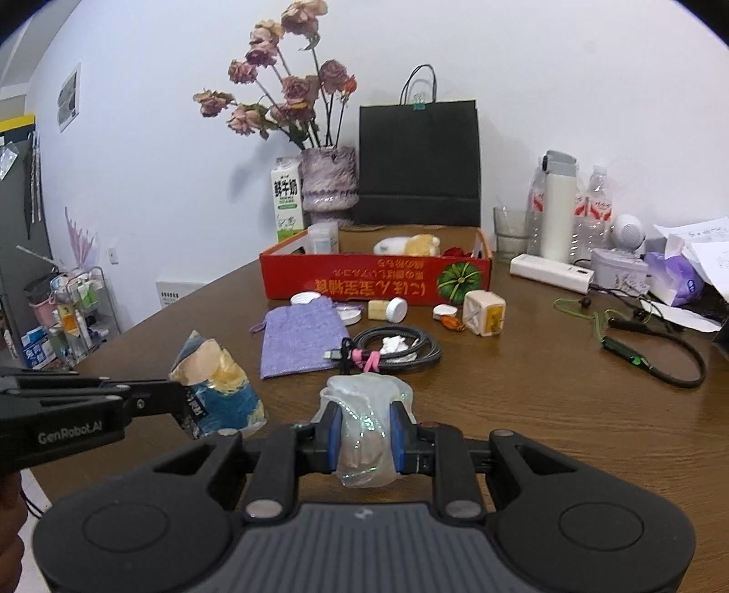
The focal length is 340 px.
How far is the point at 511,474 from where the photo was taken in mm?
68

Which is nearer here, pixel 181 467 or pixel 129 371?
pixel 181 467

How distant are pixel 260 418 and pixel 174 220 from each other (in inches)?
46.49

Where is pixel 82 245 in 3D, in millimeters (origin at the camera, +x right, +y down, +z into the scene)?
(-1677, -495, 1433)

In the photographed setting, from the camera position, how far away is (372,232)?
655mm

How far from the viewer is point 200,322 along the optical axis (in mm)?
460

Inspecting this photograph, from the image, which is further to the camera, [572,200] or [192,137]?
[192,137]

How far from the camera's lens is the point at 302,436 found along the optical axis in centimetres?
9.7

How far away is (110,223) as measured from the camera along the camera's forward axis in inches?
49.22

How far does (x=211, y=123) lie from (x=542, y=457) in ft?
3.85

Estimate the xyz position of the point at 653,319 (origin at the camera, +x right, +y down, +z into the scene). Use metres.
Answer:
(0.431, -0.016, 0.373)

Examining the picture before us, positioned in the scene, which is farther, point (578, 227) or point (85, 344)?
point (85, 344)

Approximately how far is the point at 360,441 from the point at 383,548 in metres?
0.08

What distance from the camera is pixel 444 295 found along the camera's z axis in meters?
0.44

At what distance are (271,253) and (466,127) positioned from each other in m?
0.44

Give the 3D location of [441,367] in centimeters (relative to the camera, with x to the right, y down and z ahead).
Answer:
(7.5, 3.8, 32.7)

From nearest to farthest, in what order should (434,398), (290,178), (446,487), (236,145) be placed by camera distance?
1. (446,487)
2. (434,398)
3. (290,178)
4. (236,145)

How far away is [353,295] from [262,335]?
14.2 centimetres

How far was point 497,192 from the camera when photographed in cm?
68.5

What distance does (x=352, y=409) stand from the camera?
129mm

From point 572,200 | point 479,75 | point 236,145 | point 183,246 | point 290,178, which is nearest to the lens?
point 572,200

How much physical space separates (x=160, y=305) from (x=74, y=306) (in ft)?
1.93

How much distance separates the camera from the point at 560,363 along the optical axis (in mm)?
317
